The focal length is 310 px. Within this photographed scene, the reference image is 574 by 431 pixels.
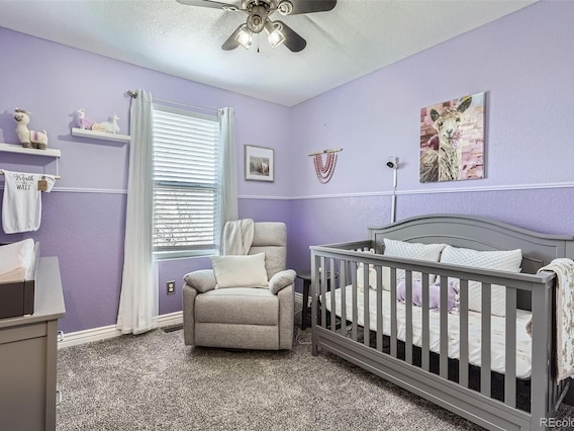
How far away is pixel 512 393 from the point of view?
1.41 metres

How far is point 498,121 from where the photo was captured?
2191 millimetres

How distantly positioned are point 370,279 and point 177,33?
234 cm

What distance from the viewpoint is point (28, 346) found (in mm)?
815

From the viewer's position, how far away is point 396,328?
73.7 inches

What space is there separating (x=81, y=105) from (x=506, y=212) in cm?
335

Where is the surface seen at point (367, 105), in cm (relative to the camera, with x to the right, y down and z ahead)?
(78, -107, 304)

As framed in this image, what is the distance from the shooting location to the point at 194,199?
3.19 meters

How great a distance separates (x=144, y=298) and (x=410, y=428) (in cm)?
228

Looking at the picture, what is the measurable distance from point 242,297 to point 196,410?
81cm

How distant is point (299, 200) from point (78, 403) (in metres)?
2.77

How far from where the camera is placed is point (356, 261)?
6.93 feet

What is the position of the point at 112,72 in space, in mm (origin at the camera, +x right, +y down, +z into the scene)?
(-1527, -1252, 2693)

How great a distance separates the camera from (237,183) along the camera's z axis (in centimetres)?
349

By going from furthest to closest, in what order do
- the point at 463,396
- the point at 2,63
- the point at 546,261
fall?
the point at 2,63, the point at 546,261, the point at 463,396

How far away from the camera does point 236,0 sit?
6.25ft

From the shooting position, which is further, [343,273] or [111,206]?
[111,206]

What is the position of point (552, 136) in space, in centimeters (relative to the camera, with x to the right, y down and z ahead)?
(165, -50, 197)

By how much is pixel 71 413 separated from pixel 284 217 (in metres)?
2.74

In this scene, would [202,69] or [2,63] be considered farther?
[202,69]

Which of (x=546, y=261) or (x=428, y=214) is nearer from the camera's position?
(x=546, y=261)

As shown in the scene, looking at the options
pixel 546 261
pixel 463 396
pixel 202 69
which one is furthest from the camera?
pixel 202 69

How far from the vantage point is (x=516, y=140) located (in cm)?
211
